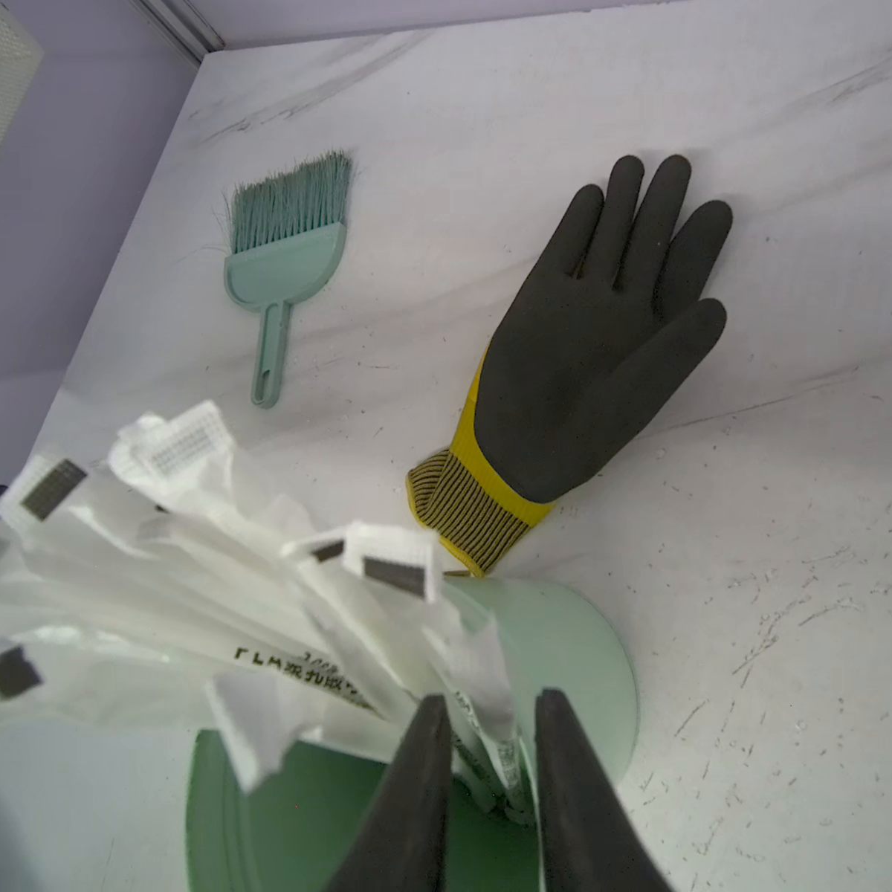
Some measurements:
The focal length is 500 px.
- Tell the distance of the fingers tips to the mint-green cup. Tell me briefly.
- The fingertips are 101 mm from the mint-green cup.
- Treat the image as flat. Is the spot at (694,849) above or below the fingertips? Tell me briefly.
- In the image, the spot at (694,849) is below the fingertips.
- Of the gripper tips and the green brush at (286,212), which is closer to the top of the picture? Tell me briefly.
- The green brush at (286,212) is nearer the top of the picture than the gripper tips.
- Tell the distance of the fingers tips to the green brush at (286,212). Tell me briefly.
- The fingertips are 419 mm from the green brush.
